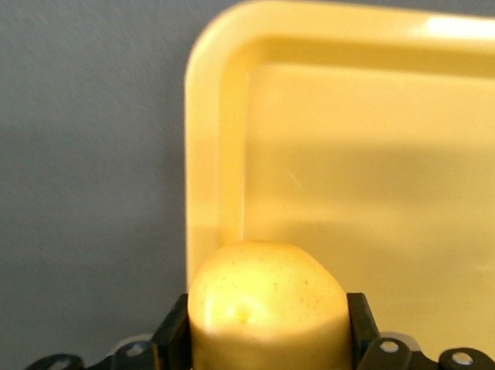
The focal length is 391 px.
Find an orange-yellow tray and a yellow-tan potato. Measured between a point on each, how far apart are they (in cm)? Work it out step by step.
Orange-yellow tray: pixel (427, 167), depth ~ 21.7 cm
Yellow-tan potato: pixel (260, 308), depth ~ 12.1 cm
Offset across the image ~ 9.6 cm
Depth offset = 21.7 - 12.1 = 9.6 cm
Distance = sqrt(offset across the image**2 + depth offset**2) = sqrt(9.6**2 + 9.6**2) = 13.6 cm
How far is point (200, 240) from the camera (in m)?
0.186
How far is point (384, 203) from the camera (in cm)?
21.8
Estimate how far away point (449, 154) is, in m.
0.216
